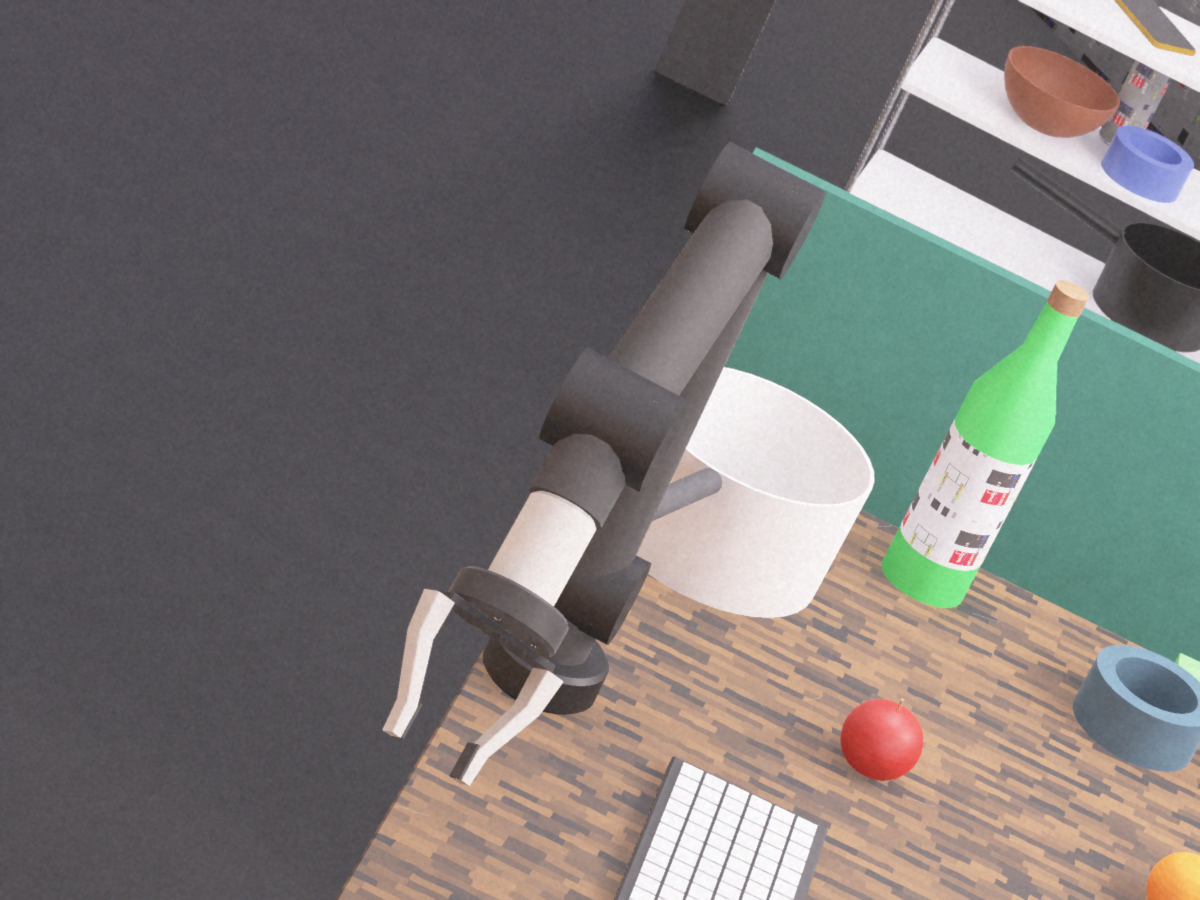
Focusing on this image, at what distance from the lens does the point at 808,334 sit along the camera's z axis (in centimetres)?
406.0

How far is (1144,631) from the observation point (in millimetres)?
4100

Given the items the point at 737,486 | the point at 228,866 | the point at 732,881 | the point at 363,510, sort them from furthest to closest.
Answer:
the point at 363,510 → the point at 228,866 → the point at 737,486 → the point at 732,881

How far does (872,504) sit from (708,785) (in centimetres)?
94.9

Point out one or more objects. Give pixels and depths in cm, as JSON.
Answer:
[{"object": "bottle", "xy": [983, 462], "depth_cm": 355.9}]

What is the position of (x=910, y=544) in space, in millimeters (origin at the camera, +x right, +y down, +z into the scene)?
(263, 80, 3614)

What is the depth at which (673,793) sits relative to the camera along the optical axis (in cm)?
317.5

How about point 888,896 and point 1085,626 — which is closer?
point 888,896

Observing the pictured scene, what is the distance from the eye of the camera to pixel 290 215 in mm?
5775

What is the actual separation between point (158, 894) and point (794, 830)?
4.319ft

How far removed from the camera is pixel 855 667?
3.483 metres

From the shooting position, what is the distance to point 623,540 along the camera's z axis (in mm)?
3176

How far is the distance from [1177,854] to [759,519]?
16.78 inches

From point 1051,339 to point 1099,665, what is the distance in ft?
0.899

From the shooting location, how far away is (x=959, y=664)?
3557 mm

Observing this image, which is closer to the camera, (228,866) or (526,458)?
(228,866)

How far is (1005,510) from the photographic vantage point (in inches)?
141.55

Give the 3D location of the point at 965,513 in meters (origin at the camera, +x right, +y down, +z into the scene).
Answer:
(0.306, 0.053, 3.581)
